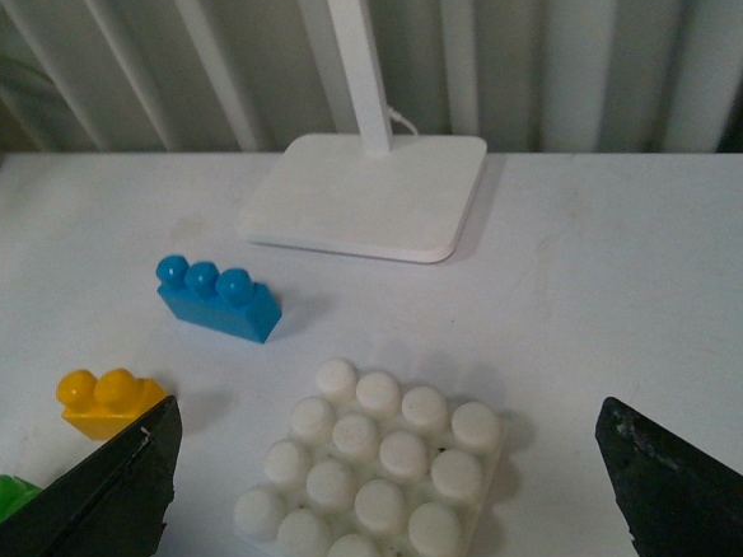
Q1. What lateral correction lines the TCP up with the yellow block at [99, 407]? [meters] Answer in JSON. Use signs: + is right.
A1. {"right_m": -0.163}

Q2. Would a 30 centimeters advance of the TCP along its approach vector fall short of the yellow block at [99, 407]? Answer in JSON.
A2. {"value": false}

